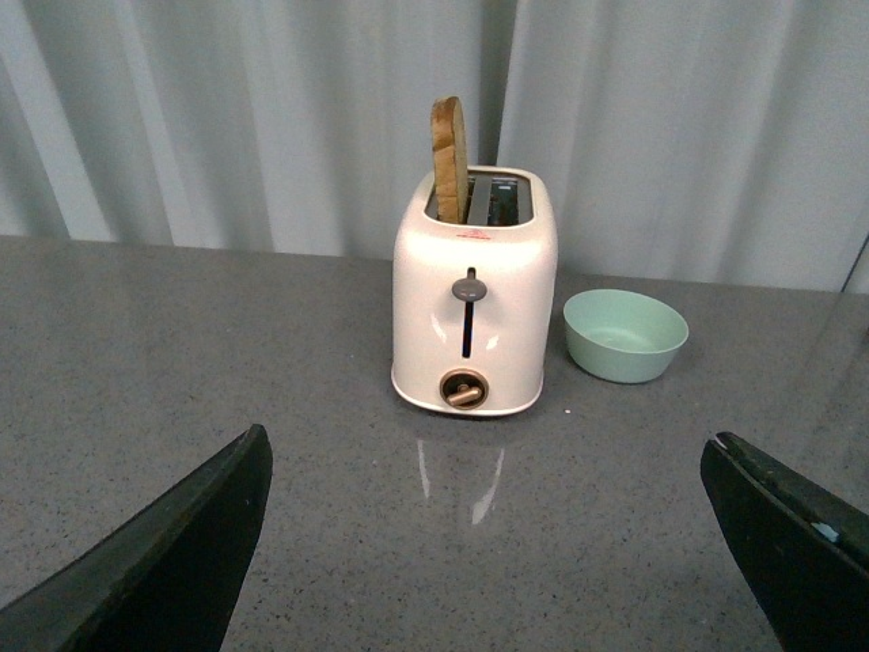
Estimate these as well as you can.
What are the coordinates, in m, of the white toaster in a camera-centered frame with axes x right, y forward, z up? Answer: (0.029, 0.373, 0.036)
